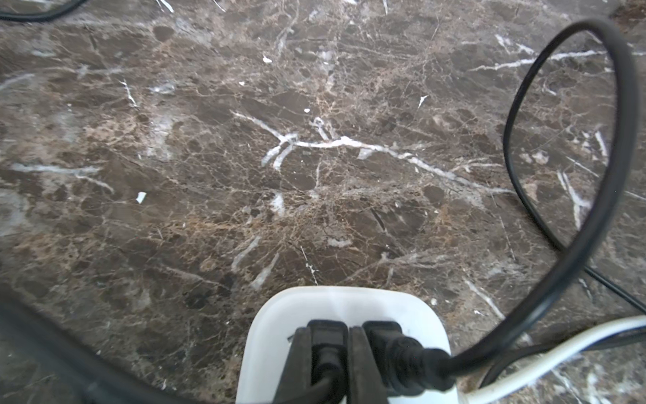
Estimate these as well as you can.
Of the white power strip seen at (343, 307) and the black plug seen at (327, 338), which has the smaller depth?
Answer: The black plug.
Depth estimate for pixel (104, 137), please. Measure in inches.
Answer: 6.4 in.
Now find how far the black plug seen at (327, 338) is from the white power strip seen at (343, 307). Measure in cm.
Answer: 2.6 cm.
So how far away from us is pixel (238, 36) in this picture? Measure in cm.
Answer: 21.0 cm.
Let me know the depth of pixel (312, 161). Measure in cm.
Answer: 17.7 cm.
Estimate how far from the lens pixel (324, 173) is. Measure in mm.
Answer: 174 mm.
